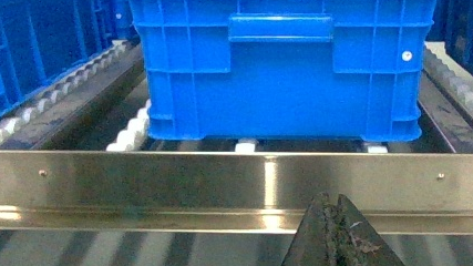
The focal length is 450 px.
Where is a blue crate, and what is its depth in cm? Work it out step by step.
Location: (260, 50)
Endpoints: (144, 50), (422, 51)
Size in the image = √((422 - 144)² + (51 - 50)²) = 278 px
True size ≈ 29.4 cm
Depth = focal length × true size / size in the image = 450 × 29.4 / 278 = 47.6 cm
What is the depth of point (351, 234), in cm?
8.5
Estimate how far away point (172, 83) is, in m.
0.487
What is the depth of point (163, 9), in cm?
45.0
